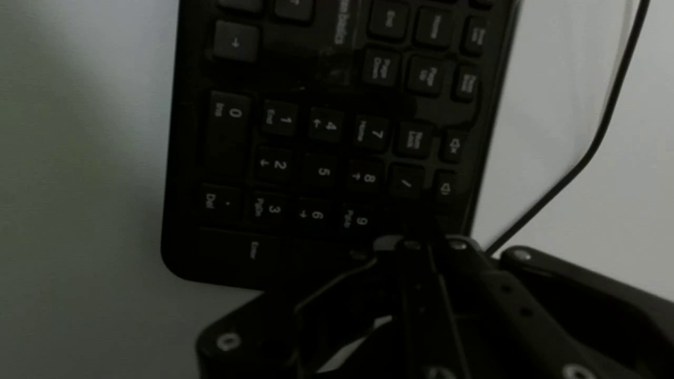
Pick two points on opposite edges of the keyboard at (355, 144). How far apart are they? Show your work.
Physical size: about 13.7 cm
Opposite edges: (169, 144), (488, 144)
Apparent size = 488 - 169 = 319 px
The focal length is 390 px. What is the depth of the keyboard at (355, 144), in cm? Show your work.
Depth = focal length * physical size / apparent size = 390 * 13.7 / 319 = 16.7 cm
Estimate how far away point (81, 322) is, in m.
0.180
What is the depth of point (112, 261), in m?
0.176
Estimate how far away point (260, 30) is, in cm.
15.2
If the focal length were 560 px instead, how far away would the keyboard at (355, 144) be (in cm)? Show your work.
Depth = focal length * physical size / apparent size = 560 * 13.7 / 319 = 24.1 cm
